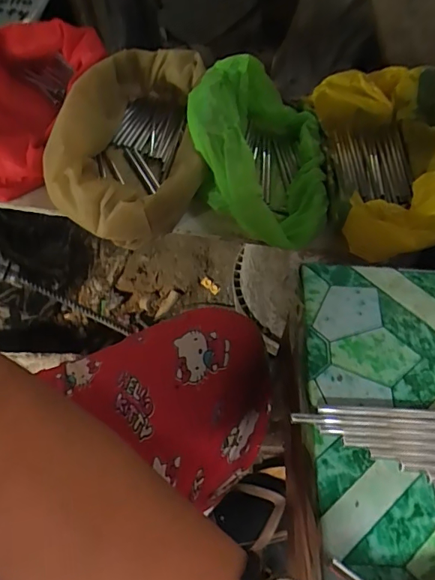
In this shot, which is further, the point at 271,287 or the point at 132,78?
the point at 271,287

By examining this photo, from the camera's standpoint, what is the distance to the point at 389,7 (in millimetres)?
771

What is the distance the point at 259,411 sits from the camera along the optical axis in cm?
44.4

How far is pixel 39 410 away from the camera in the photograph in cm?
23.1

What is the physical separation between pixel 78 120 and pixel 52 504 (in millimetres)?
497

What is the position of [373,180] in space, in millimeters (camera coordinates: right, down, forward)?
(232, -162, 684)

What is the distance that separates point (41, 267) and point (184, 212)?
51.0 centimetres

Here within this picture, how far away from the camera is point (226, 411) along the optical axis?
412 millimetres

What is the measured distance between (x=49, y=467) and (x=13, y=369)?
5.8cm

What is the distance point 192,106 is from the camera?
55.6 cm

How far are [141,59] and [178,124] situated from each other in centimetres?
9.2

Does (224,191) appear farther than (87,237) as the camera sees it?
No

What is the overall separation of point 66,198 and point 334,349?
1.096 feet

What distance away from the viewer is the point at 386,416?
0.29 m

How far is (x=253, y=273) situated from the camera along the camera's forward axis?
74.1 cm

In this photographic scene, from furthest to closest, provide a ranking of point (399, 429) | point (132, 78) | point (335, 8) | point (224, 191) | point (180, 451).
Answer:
point (335, 8), point (132, 78), point (224, 191), point (180, 451), point (399, 429)

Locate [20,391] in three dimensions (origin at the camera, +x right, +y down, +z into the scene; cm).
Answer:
(-10.1, 5.2, 23.5)

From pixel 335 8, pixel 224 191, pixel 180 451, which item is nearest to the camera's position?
pixel 180 451

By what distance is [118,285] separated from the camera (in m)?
0.94

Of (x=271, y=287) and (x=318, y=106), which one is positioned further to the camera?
(x=271, y=287)

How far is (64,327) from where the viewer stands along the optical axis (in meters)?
0.98

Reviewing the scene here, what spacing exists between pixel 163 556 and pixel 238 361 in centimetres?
22.5

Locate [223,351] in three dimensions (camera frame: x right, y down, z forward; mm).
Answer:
(6, 56, 415)
